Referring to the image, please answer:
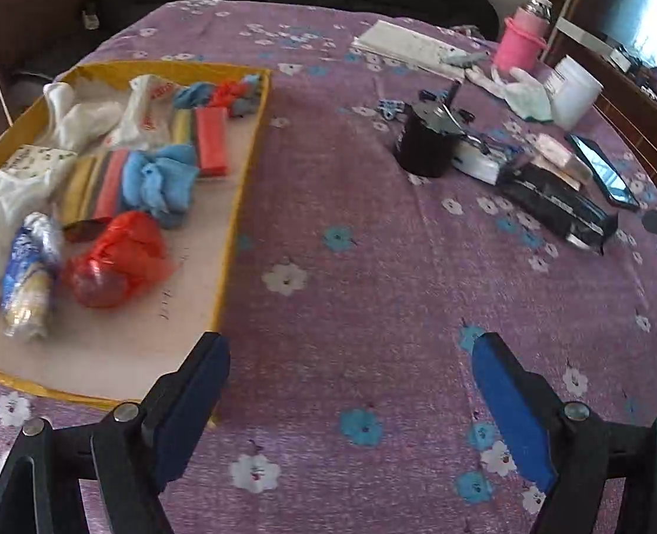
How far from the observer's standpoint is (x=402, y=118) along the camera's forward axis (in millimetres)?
376

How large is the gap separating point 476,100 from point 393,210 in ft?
1.015

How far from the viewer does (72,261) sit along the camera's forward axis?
0.171 m

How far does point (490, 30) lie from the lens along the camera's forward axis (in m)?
1.316

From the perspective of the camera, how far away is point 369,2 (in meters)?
1.224

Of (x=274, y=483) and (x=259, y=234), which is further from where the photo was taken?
(x=259, y=234)

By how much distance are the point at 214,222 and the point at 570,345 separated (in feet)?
0.909

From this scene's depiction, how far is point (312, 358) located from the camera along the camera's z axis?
19.7 cm

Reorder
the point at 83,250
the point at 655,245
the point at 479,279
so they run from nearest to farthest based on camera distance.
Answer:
the point at 83,250 → the point at 479,279 → the point at 655,245

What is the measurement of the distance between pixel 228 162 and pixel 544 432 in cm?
27.3

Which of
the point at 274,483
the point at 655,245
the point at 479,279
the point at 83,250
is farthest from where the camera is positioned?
the point at 655,245

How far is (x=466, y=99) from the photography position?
1.471ft

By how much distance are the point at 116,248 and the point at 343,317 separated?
137 millimetres

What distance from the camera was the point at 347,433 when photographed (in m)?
0.174

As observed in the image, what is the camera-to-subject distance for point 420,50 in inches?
21.45

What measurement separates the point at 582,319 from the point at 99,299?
34.2cm

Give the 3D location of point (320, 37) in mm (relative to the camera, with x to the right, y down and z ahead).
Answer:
(-18, -375, 509)

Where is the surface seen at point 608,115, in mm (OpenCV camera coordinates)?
(965, -506, 889)

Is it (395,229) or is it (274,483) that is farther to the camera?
(395,229)

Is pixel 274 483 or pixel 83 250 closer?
pixel 274 483

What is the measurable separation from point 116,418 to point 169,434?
0.54 inches

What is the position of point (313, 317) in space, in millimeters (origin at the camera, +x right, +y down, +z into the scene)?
(-9, 30, 213)

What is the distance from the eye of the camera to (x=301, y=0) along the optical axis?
118.9cm
